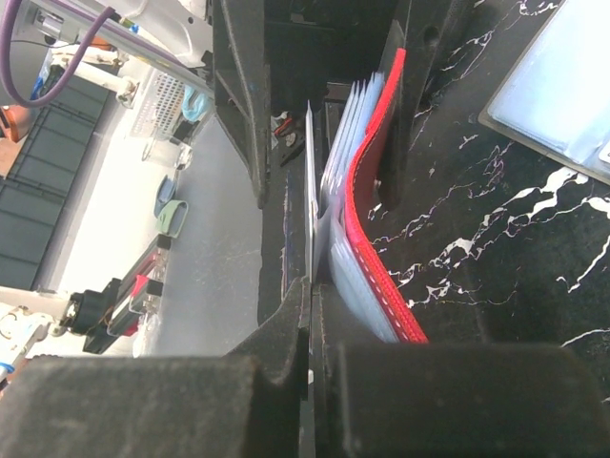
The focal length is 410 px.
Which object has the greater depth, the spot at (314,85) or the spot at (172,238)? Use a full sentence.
Of the spot at (314,85) and the spot at (172,238), the one sitting further away is the spot at (172,238).
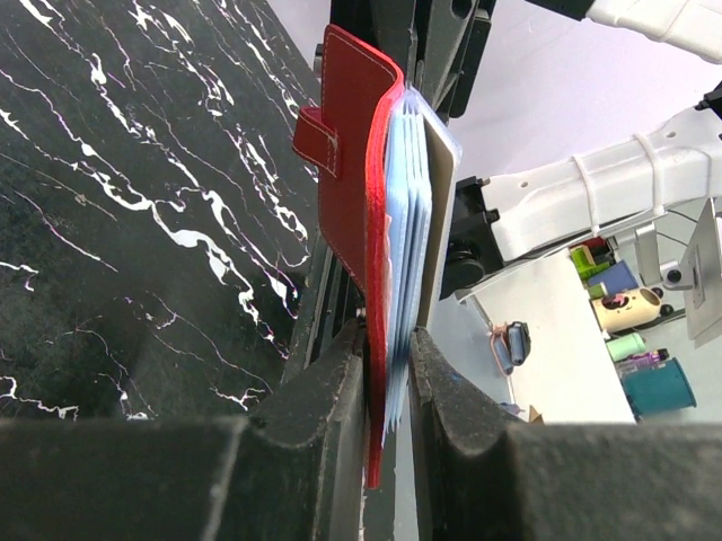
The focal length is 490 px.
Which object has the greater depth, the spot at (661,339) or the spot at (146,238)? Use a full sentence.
Of the spot at (661,339) and the spot at (146,238), the one sitting further away is the spot at (661,339).
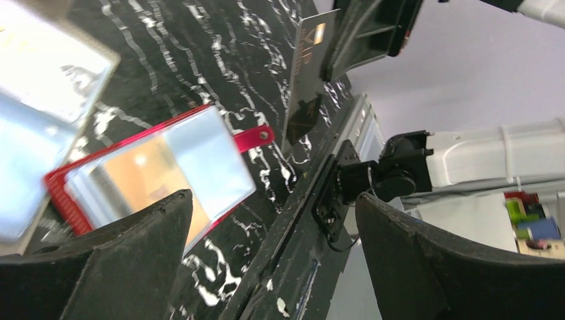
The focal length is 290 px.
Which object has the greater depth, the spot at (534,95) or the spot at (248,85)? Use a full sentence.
Of the spot at (534,95) and the spot at (248,85), the one sitting further away is the spot at (534,95).
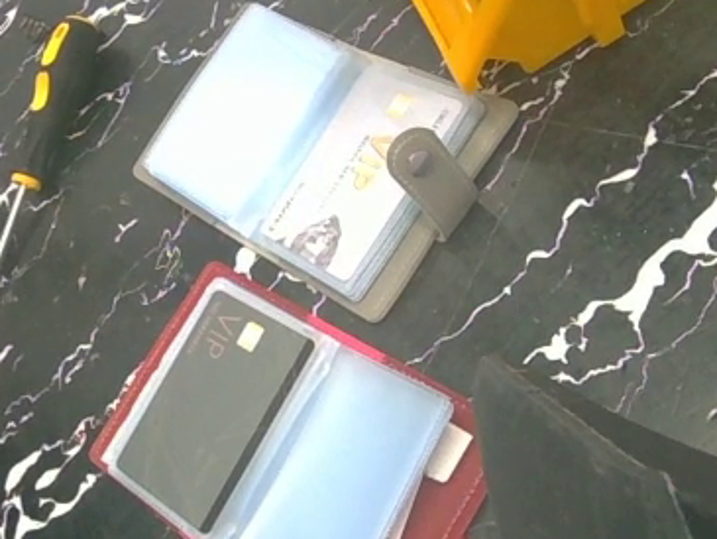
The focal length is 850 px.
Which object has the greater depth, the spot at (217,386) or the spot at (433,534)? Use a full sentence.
Of the spot at (217,386) and the spot at (433,534), the one sitting further away is the spot at (217,386).
